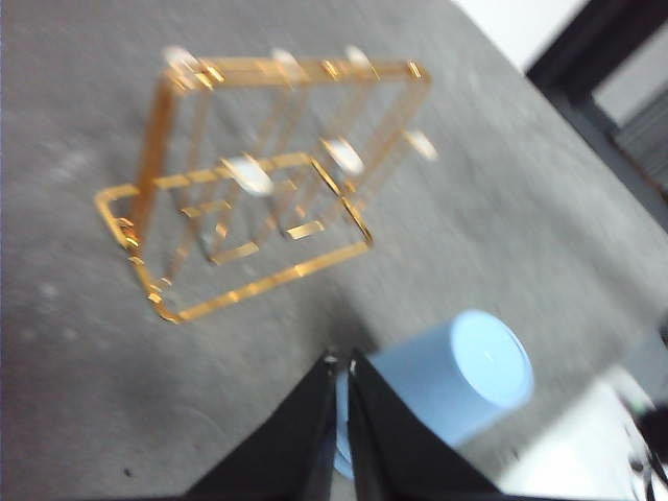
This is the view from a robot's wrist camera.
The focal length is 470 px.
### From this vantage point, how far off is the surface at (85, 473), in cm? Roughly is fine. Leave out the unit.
28

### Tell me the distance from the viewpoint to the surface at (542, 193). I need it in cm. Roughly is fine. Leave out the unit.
73

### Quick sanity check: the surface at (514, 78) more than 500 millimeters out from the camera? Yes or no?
yes

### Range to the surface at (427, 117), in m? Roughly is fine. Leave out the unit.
0.71

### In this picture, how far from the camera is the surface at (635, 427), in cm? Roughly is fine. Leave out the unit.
53

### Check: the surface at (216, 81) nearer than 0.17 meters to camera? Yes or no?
no

